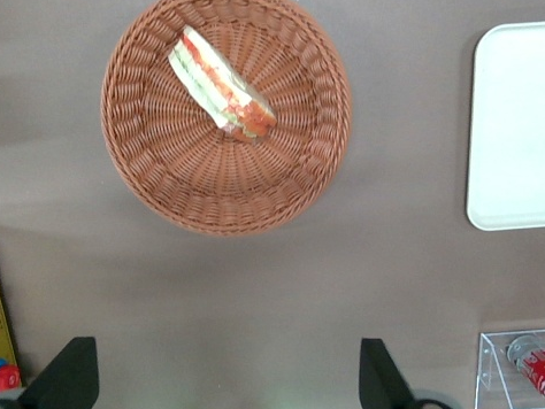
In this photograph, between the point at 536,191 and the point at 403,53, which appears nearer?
the point at 403,53

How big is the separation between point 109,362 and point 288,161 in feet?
1.34

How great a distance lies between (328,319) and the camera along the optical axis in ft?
2.16

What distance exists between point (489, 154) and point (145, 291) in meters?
0.51

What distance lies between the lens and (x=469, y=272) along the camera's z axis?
64.1 centimetres

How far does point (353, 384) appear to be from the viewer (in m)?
0.69

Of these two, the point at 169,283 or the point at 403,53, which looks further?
the point at 169,283

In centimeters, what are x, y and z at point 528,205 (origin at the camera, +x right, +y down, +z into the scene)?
(34.9, 0.1, 61.1)

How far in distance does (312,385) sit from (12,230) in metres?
0.49

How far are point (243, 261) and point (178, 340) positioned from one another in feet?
0.53

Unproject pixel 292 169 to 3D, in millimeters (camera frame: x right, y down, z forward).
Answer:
(26, -46, 581)

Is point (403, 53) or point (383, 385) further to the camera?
point (403, 53)

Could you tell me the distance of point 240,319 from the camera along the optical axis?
654 mm

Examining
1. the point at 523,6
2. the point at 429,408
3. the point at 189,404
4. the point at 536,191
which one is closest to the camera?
the point at 429,408

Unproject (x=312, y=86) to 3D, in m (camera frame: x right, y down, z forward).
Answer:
(0.049, -0.146, 0.553)

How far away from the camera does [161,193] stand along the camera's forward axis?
0.56 m

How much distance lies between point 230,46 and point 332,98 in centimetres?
13.9

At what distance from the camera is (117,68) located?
1.646 feet

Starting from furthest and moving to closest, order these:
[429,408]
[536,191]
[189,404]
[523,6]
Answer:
[189,404]
[536,191]
[523,6]
[429,408]

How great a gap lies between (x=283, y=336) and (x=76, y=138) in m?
0.40

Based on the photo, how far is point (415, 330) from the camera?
0.67m

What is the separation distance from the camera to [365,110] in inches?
22.66

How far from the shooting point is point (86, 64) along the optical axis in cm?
55.3
